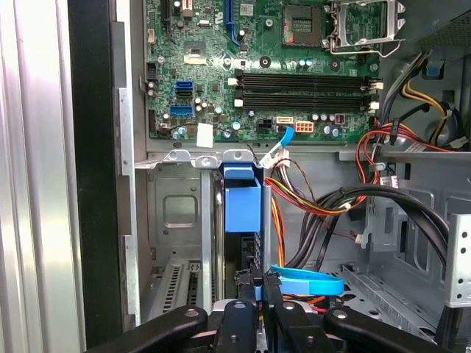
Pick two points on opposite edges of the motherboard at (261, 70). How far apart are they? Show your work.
True size ≈ 25.1 cm
Edge pixels: (146, 70), (378, 70)
Size in pixels = 378 − 146 = 232 px
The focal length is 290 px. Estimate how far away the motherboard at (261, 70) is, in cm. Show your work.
Distance from the camera = focal length × true size / size in pixels = 290 × 25.1 / 232 = 31.4 cm
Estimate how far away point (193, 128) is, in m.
0.305
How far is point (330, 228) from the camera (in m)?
0.346
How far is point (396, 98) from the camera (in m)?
0.340
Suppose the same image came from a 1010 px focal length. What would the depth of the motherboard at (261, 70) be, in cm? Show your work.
Distance from the camera = focal length × true size / size in pixels = 1010 × 25.1 / 232 = 109.3 cm
